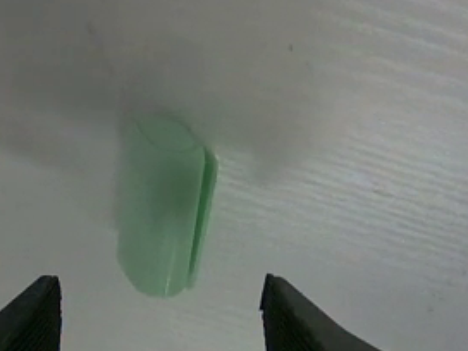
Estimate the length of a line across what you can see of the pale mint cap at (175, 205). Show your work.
True span ~ 2.5 cm
Endpoints: (115, 199), (211, 209)
Apparent span = sqrt((211 - 115)**2 + (209 - 199)**2) = 97 px
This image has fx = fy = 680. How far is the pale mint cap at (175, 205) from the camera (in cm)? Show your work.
Distance = focal length * true span / apparent span = 680 * 2.5 / 97 = 17.5 cm
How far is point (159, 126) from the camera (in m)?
0.166
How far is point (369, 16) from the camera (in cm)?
14.9
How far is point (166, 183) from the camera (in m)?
0.170
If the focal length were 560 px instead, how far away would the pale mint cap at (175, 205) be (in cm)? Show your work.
Distance = focal length * true span / apparent span = 560 * 2.5 / 97 = 14.4 cm
